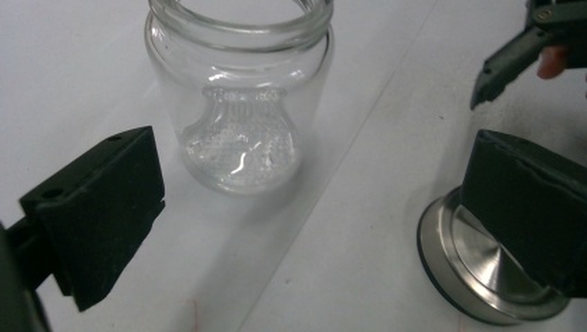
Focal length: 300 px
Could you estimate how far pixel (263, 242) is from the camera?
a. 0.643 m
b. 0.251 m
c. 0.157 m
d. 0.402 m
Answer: c. 0.157 m
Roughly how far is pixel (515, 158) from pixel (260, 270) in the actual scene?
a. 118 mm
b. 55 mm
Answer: a. 118 mm
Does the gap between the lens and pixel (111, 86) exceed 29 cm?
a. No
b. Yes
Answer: a. No
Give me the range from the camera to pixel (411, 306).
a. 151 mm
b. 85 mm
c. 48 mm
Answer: a. 151 mm
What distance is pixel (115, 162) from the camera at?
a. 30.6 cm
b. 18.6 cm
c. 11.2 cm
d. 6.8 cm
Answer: d. 6.8 cm
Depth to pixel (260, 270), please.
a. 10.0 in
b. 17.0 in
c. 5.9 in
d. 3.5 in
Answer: c. 5.9 in
